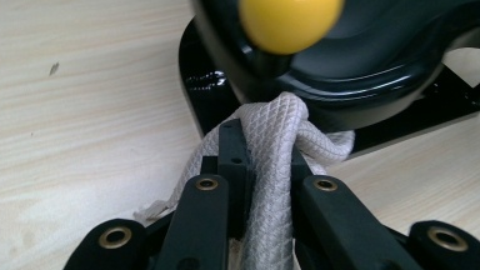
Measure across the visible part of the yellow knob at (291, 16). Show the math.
Real size ≈ 3.2 cm
Endpoints: (239, 16), (338, 16)
Size in pixels = 338 - 239 = 99 px
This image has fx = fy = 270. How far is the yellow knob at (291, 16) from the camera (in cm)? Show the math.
Depth = focal length · real size / size in pixels = 270 · 3.2 / 99 = 8.7 cm
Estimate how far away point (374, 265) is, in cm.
4.7
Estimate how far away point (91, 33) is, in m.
0.276
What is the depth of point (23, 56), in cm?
24.7
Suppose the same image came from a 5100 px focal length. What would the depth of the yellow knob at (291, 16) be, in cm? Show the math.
Depth = focal length · real size / size in pixels = 5100 · 3.2 / 99 = 164.8 cm
